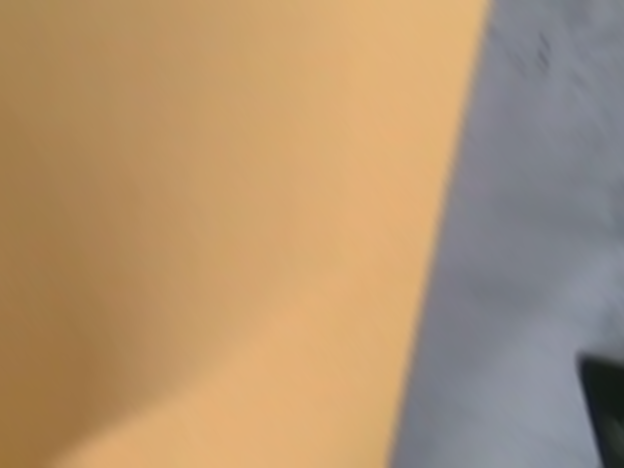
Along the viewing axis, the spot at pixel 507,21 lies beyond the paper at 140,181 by 11 cm.
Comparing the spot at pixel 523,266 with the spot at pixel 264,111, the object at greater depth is the spot at pixel 523,266.
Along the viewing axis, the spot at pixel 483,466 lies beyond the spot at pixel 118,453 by 20 cm.
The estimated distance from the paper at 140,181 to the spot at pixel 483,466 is 25 cm.
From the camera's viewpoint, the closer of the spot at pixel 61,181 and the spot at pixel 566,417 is the spot at pixel 61,181.
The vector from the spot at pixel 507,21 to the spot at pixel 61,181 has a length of 15 cm.
